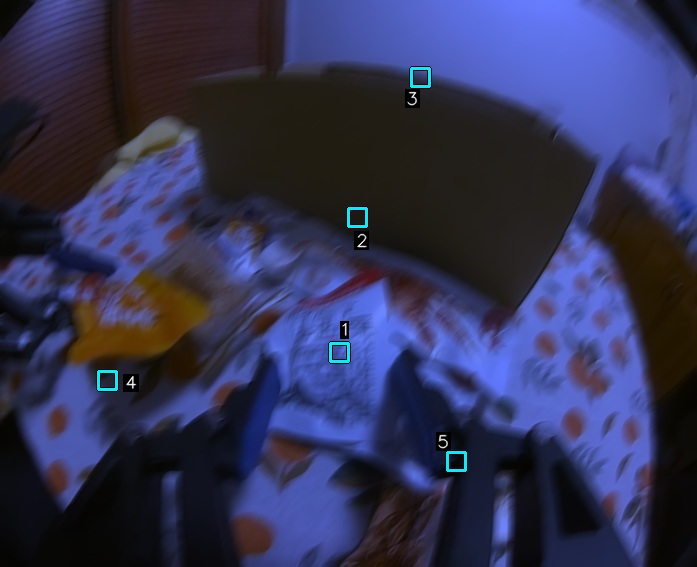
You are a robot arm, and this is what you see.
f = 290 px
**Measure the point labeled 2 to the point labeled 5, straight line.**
That's roughly 6.7 in.

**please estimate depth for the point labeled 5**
2.5 in, roughly.

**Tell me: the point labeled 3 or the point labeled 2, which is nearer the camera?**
Pretty sure it's the point labeled 2.

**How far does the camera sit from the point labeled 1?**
Estimated at 4.8 in.

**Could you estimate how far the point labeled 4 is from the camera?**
It's roughly 4.7 in from the lens.

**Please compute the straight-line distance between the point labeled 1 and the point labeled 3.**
The distance is about 14.0 in.

